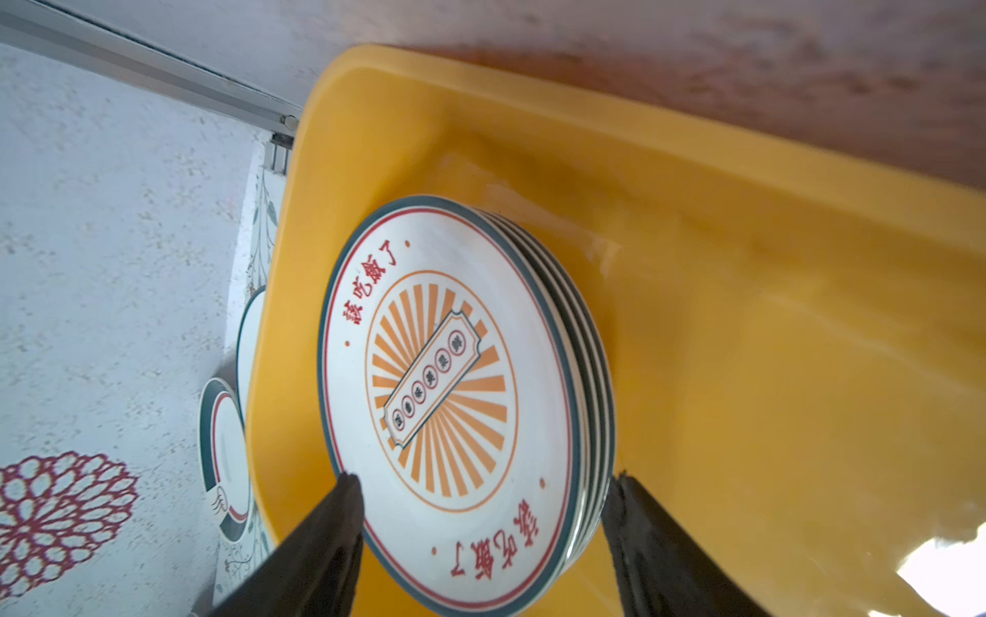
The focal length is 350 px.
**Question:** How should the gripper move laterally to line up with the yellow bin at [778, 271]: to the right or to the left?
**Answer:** right

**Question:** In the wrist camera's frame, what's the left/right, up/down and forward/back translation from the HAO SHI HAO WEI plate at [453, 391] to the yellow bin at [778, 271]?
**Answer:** 11.1 cm to the right, 4.9 cm up, 5.2 cm back

